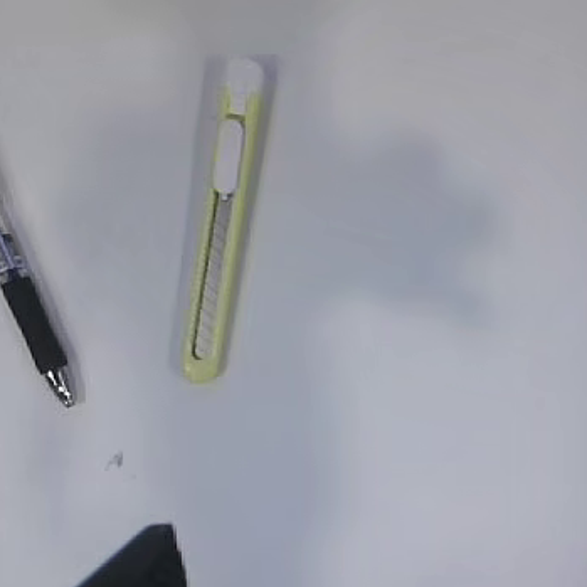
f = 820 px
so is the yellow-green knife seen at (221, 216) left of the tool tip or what yes
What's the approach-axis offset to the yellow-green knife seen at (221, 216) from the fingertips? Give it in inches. 8.8
